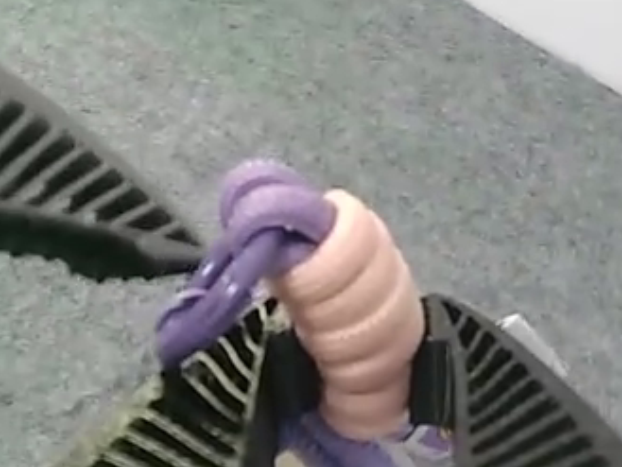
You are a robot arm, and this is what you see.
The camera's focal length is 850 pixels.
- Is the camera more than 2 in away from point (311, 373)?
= Yes
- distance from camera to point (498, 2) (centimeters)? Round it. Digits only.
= 53
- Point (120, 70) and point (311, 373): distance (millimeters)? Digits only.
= 352
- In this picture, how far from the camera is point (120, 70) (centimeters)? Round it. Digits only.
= 44
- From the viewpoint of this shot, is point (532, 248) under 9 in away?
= No
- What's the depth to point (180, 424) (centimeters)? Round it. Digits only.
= 10
